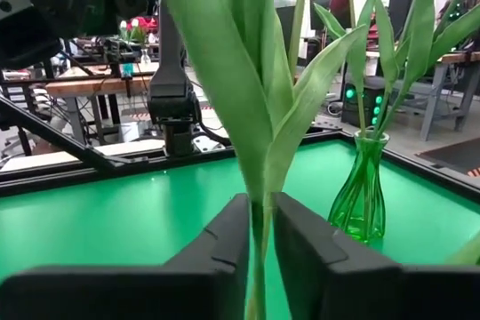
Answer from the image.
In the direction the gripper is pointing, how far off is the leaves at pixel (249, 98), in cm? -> About 1.7 centimeters
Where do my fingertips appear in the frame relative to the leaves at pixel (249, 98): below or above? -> Below
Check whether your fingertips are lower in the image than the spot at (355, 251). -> No
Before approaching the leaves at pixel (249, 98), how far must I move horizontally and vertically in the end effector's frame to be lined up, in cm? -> Left: 0.3 centimeters, then up: 3.8 centimeters
